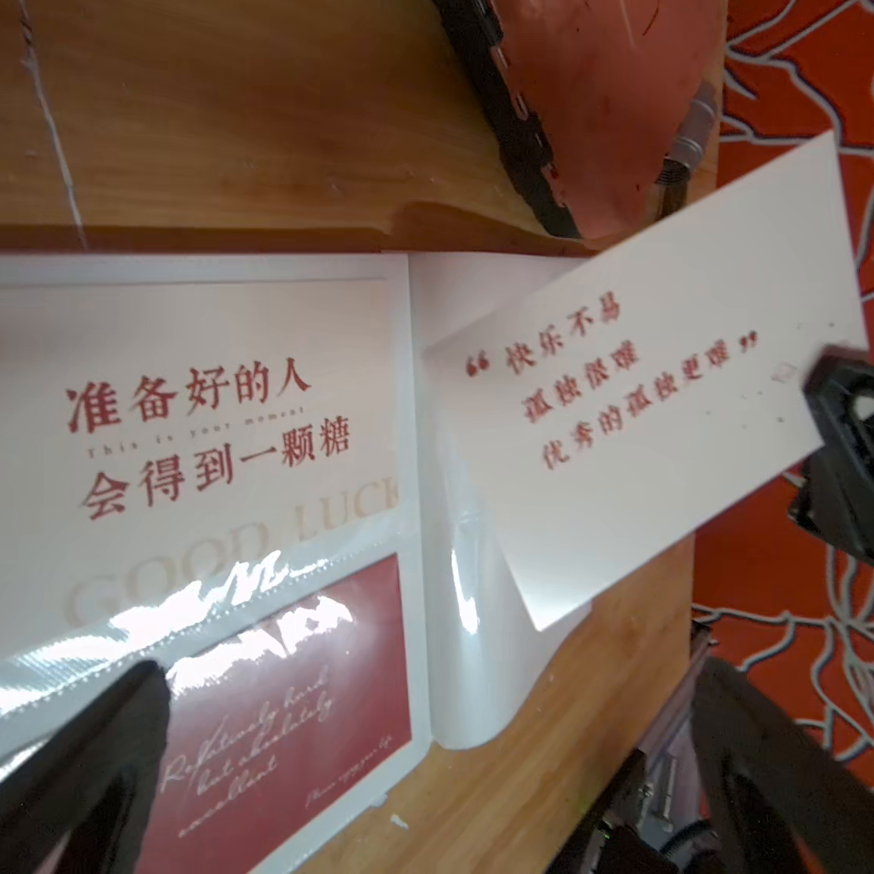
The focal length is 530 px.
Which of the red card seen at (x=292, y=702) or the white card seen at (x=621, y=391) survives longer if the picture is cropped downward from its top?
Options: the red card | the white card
the red card
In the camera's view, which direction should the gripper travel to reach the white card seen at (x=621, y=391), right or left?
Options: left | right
right
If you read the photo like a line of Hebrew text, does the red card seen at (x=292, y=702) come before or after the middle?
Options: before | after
after
